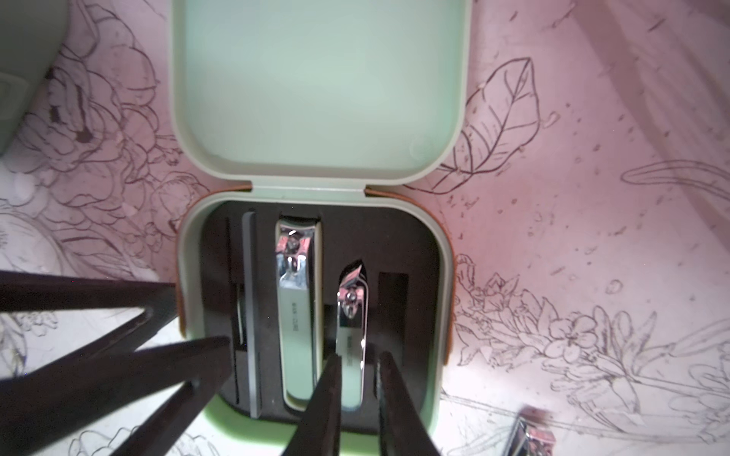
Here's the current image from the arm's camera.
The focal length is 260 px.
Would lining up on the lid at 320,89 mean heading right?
No.
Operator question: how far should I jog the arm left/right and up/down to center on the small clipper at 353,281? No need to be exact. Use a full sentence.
Relative to where the gripper currently aims, the small clipper at 353,281 lies 0 cm left and 2 cm up.
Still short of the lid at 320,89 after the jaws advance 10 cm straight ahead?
No.
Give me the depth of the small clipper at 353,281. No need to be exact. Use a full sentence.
From the viewpoint of this photo, the small clipper at 353,281 is 10 cm away.
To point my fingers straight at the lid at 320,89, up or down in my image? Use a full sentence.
In the gripper's camera frame, the direction toward the lid at 320,89 is up.
